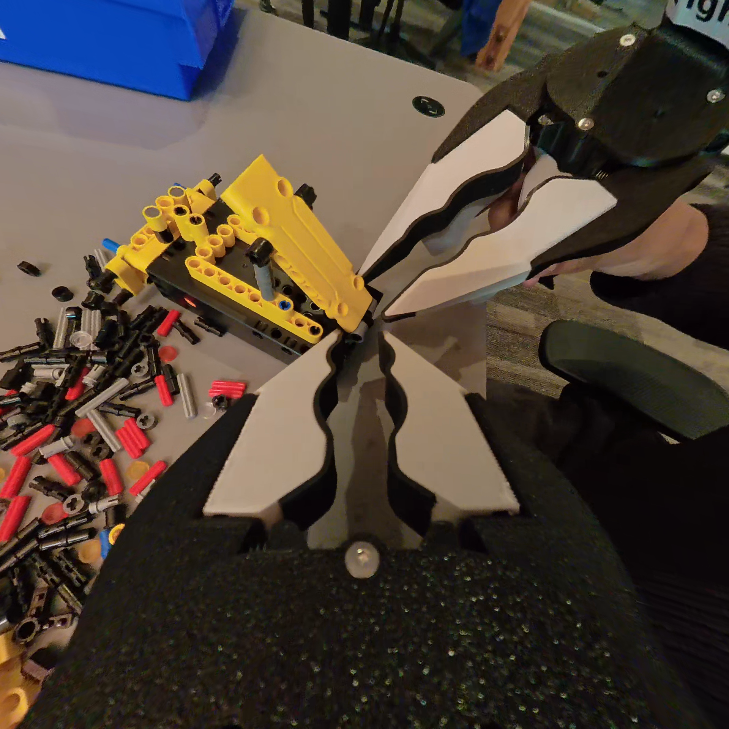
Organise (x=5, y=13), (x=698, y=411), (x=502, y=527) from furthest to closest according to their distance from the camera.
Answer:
(x=698, y=411), (x=5, y=13), (x=502, y=527)

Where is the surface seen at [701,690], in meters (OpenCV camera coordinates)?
(0.142, 0.138, 0.129)

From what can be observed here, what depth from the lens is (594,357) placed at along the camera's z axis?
332mm

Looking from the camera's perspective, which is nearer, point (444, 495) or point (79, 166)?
point (444, 495)

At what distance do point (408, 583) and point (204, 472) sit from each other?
50 millimetres

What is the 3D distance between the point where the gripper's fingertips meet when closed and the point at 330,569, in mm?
113

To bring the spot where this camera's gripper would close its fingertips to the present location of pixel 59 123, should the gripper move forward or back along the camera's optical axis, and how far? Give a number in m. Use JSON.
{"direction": "forward", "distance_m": 0.057}

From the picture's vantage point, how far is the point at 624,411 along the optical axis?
0.326 meters

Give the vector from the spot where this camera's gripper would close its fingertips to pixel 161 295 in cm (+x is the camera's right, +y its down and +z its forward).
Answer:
(-10.7, -2.2, 0.8)

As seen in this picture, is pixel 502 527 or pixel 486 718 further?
pixel 502 527

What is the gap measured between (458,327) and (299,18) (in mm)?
2519

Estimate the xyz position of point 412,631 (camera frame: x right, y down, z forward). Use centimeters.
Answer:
(0.7, 3.8, 4.4)

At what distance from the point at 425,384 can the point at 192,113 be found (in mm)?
291

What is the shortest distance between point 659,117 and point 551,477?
152 millimetres

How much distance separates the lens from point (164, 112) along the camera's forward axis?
0.768 feet

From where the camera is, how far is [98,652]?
45mm

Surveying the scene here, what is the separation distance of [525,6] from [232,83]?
101.42 inches

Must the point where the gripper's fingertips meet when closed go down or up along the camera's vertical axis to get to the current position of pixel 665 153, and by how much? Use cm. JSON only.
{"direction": "up", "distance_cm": 6.6}

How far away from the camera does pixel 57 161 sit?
197mm

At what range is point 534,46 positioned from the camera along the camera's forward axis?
7.548ft

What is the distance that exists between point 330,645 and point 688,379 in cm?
47.3

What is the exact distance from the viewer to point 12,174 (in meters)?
0.187

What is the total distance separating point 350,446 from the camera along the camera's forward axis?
161 mm

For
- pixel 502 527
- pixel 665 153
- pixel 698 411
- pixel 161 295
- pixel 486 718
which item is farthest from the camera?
pixel 698 411

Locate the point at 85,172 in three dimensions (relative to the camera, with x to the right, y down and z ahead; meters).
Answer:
(-0.181, -0.124, 0.198)

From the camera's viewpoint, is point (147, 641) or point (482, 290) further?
point (482, 290)

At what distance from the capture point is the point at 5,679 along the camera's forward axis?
10.1 centimetres
